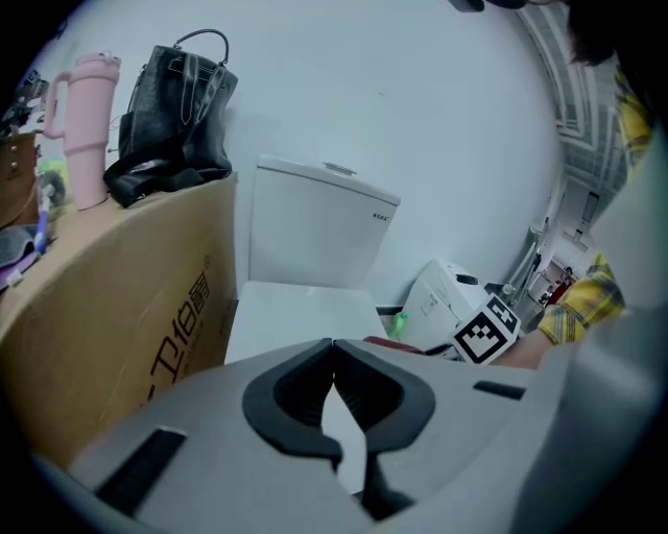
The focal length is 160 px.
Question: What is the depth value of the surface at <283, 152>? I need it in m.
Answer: Around 0.421 metres

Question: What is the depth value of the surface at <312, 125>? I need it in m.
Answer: Around 0.393 metres

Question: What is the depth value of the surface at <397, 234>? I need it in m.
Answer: Around 0.689 metres

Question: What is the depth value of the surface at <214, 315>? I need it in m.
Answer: Around 0.385 metres

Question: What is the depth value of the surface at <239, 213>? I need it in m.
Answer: Around 0.488 metres

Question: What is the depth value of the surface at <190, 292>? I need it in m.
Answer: Around 0.256 metres

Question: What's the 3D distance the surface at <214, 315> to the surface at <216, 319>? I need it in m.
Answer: Around 0.026 metres

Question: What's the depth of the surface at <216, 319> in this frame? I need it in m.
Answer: Around 0.400 metres

